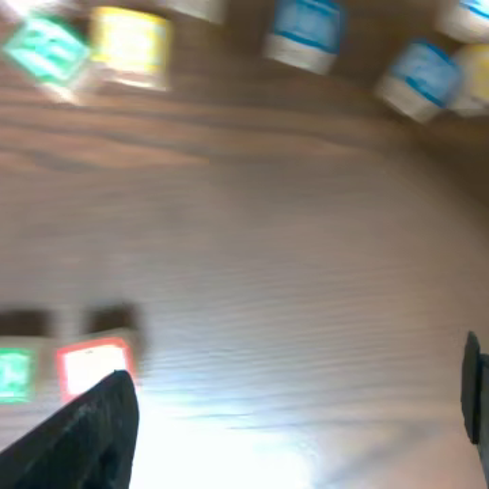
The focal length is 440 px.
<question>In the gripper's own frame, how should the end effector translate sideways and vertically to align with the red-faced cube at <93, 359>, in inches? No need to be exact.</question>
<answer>left by 4 in, then down by 3 in</answer>
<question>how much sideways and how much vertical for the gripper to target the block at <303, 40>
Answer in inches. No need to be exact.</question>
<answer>right by 0 in, then up by 3 in</answer>
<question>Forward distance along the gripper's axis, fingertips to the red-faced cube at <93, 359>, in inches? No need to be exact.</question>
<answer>4 in</answer>
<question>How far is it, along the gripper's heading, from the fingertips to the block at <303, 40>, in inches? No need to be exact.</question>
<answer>8 in</answer>
